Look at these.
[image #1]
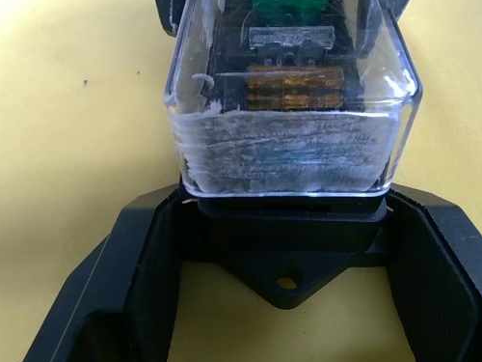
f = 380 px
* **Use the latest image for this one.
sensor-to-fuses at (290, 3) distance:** 81 millimetres
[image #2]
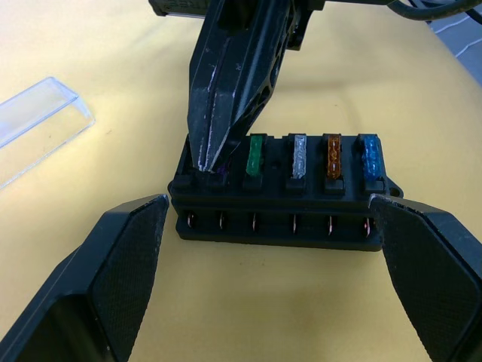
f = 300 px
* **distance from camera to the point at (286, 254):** 132 millimetres
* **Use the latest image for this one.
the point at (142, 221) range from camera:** 80 millimetres
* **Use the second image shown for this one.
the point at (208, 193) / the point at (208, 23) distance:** 63 millimetres
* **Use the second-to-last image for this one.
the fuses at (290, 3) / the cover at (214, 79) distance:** 30 millimetres
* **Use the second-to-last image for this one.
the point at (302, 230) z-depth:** 78 millimetres
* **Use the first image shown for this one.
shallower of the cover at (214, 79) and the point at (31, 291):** the cover at (214, 79)
